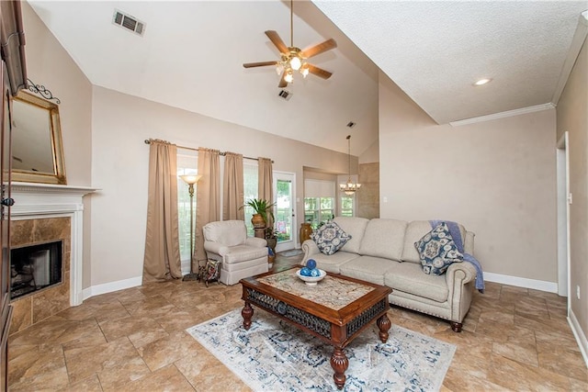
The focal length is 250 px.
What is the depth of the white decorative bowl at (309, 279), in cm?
236.3
